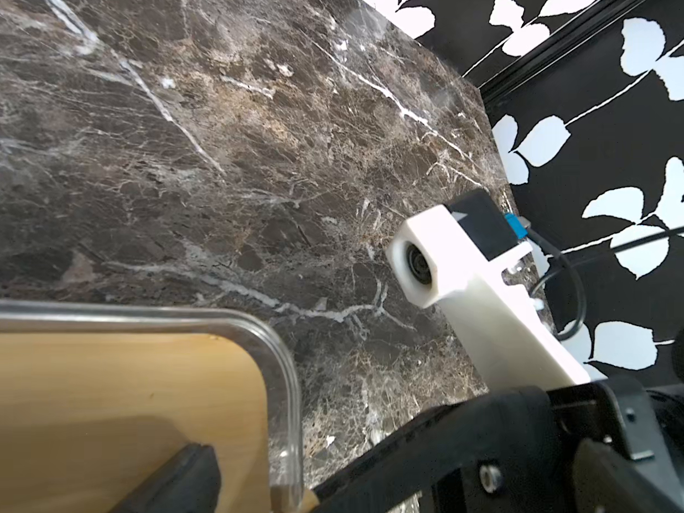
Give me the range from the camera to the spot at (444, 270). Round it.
0.14 m
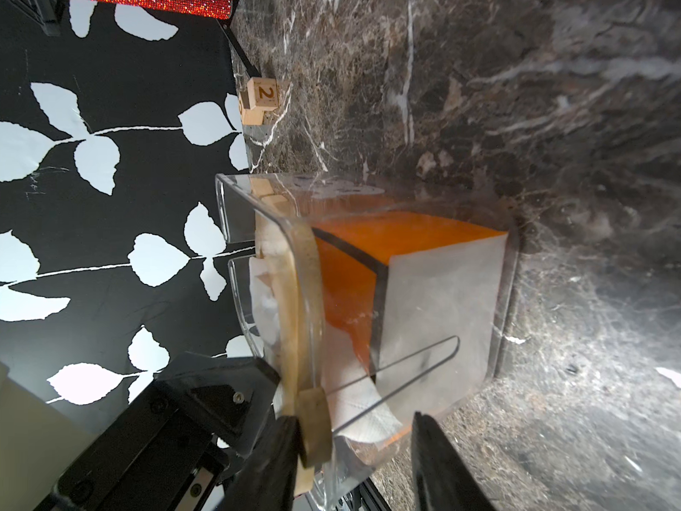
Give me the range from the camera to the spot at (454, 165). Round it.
0.16 m
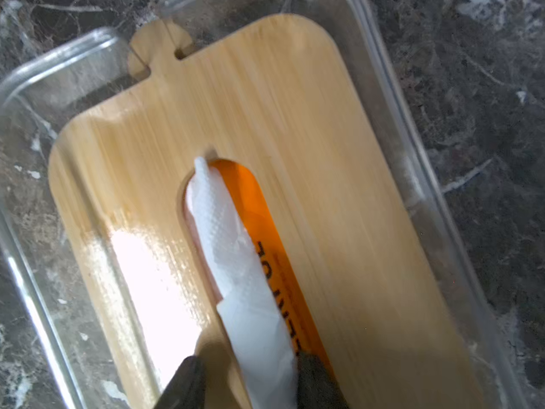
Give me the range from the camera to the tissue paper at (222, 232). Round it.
0.09 m
